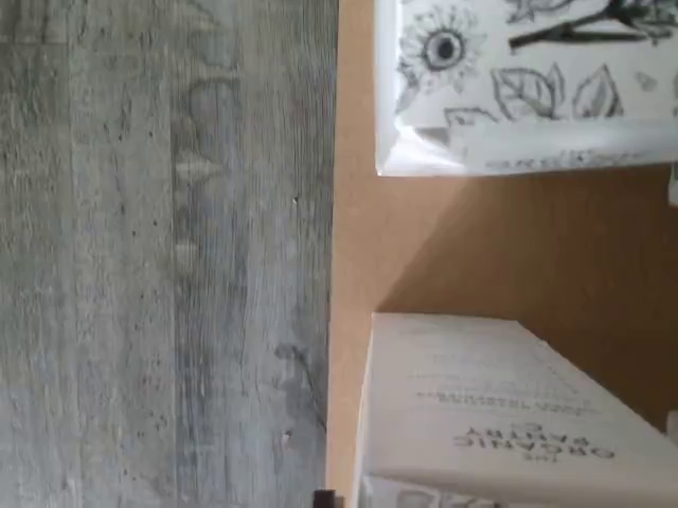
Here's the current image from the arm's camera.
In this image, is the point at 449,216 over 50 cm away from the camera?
no
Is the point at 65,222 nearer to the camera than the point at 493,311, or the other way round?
the point at 493,311
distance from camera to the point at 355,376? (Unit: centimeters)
29.2 cm
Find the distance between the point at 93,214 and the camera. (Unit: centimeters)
35.5 cm
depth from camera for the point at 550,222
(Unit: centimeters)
28.2 cm
